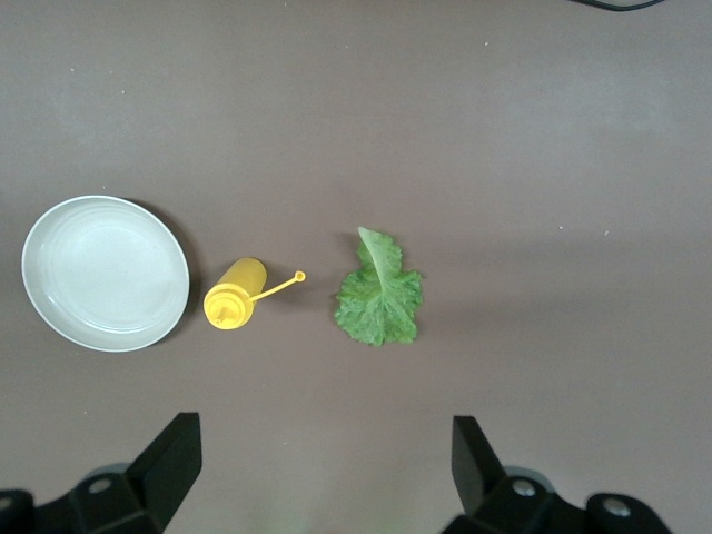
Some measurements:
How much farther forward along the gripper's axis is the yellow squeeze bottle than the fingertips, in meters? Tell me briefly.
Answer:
The yellow squeeze bottle is 0.249m ahead.
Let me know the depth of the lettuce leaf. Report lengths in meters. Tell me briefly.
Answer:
I'd say 0.553m.
